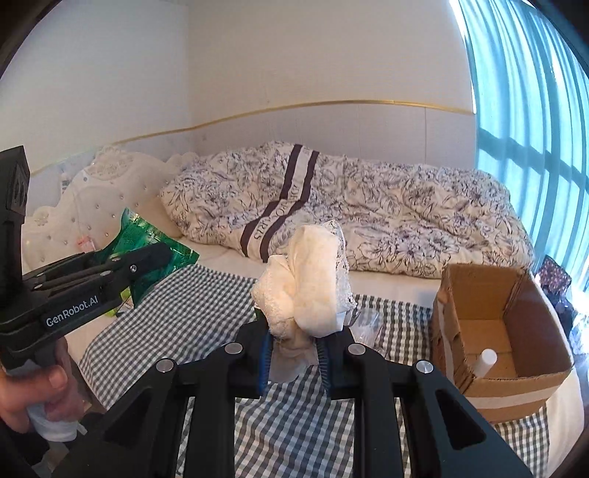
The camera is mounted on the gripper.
(1) How far is the spot at (240, 126) from me, looking through this camera? Report lengths in centimeters. Return JSON.
Solution: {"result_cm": 144.1}
(2) Does the camera see the spot at (441, 256) at a greater distance than the spot at (272, 243)? Return JSON.
Solution: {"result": false}
(3) Distance of the spot at (320, 409) from the lens? Report lengths in centimeters. Return JSON.
Solution: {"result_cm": 30.7}
(4) Next: the spot at (231, 95) or the spot at (178, 353), which is closer to the camera? Return JSON.
Solution: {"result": "spot at (178, 353)"}
(5) Give me the range from the camera to the spot at (120, 182). Report lengths in centimeters. Return JSON.
Solution: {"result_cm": 104.9}
